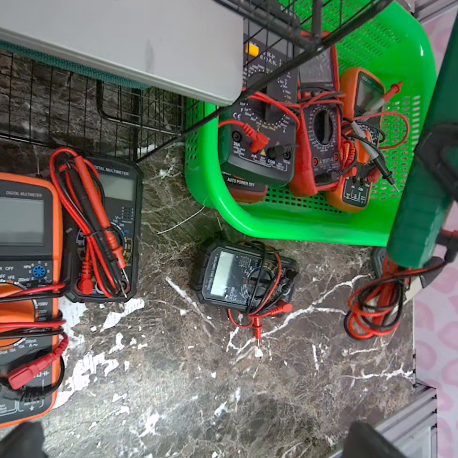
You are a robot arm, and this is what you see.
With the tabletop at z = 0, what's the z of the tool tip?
To bring its tips level with the tabletop, the hand must descend 22.2 centimetres.

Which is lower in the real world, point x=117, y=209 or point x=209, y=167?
The one that's lower is point x=117, y=209.

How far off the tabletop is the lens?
The camera is 30.2 centimetres above the tabletop.

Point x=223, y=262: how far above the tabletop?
Measured up from the tabletop, point x=223, y=262 is at 3.5 centimetres.

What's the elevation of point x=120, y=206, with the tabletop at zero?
Point x=120, y=206 is 2.9 centimetres above the tabletop.

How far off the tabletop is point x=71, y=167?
Measured up from the tabletop, point x=71, y=167 is at 4.4 centimetres.

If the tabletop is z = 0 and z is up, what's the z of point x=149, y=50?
Relative to the tabletop, the height of point x=149, y=50 is 16.3 centimetres.

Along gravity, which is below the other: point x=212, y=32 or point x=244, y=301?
Of point x=212, y=32 and point x=244, y=301, point x=244, y=301 is lower.

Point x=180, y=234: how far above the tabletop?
Relative to the tabletop, the height of point x=180, y=234 is 0.0 centimetres.

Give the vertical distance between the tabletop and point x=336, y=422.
Point x=336, y=422 is 0.0 centimetres above the tabletop.

